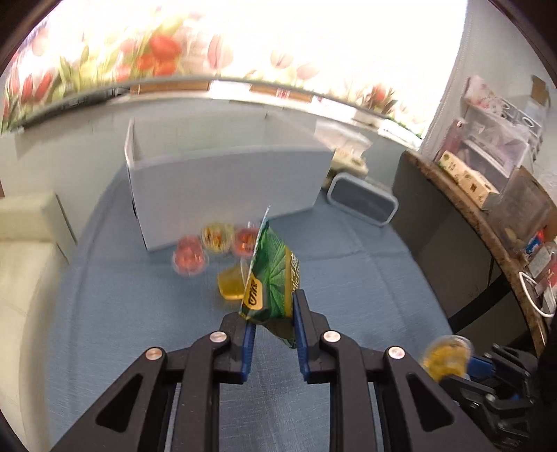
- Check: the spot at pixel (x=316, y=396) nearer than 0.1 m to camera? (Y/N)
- N.
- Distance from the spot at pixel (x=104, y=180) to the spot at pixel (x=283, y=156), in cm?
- About 57.1 cm.
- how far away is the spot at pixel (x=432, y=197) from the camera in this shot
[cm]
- About 82.8 cm.
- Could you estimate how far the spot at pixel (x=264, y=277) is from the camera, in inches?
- About 4.2 in.
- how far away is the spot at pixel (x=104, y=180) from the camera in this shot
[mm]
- About 473 mm.
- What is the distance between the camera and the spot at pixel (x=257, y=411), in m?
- About 0.147 m.
